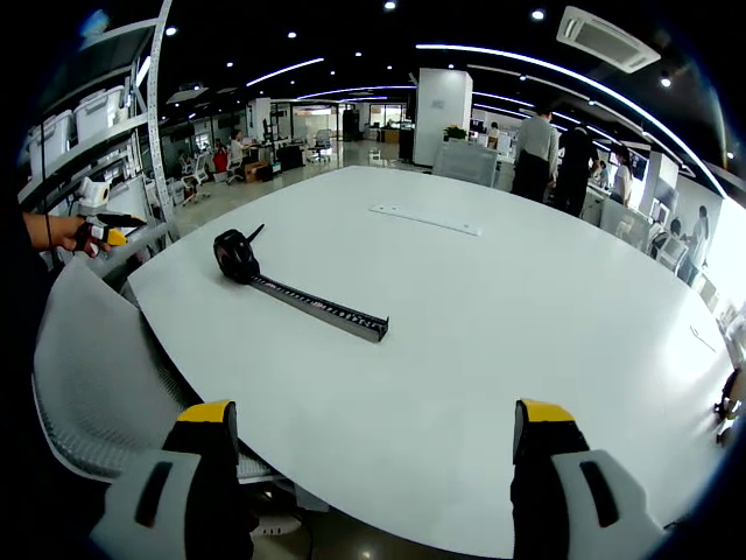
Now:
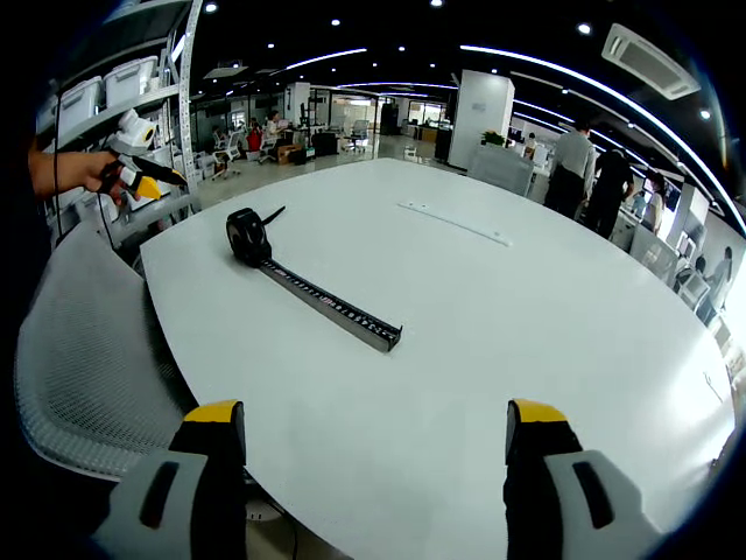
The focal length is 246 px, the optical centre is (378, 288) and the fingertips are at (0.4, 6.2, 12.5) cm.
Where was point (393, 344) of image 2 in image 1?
[382, 334]
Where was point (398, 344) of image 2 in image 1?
[387, 334]
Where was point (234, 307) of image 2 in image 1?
[232, 322]
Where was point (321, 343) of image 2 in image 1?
[317, 342]
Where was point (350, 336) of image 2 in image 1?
[342, 332]
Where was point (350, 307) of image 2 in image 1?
[339, 307]
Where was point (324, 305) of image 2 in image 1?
[316, 308]
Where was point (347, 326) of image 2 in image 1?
[339, 323]
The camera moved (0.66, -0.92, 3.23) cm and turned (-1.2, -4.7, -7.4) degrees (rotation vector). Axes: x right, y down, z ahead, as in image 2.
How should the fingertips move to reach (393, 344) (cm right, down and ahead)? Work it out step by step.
In image 1: (382, 334)
Lens distortion: small
Corrected for the turn = (382, 334) rotated by (1.2, 4.7, 7.4) degrees = (397, 330)
Shift in y = 330 - 344 = -14 px
Pixels from centre = 330 - 288 = 42 px
Depth = (focal length × move down - pixels from centre × move ahead) / shift = (246 × (-0.92) - 42 × 3.23) / (-14) = (-226.32 - 135.66) / (-14) = -361.98 / (-14) = 25.9 cm
Right of the camera = (x - centre x) × depth / focal length = (393 - 378) × 25.9 / 246 = 1.6 cm
Down from the camera = (y - centre y) × depth / focal length = (344 - 288) × 25.9 / 246 = 5.9 cm
Offset = (right, down, depth) - fingertips = (1.6, 5.9, 25.9) - (0.4, 6.2, 12.5) = (1.2, -0.3, 13.4) cm
Between the fingers? no
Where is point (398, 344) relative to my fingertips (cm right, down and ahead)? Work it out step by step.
In image 1: (387, 334)
Lens distortion: too large to triangulate
Depth by eye ≈ 27.8 cm
Right of the camera = (x - centre x) × depth / focal length = (398 - 378) × 27.8 / 246 = 2.3 cm
Down from the camera = (y - centre y) × depth / focal length = (344 - 288) × 27.8 / 246 = 6.3 cm
Offset = (right, down, depth) - fingertips = (2.3, 6.3, 27.8) - (0.4, 6.2, 12.5) = (1.9, 0.1, 15.3) cm
Between the fingers? no
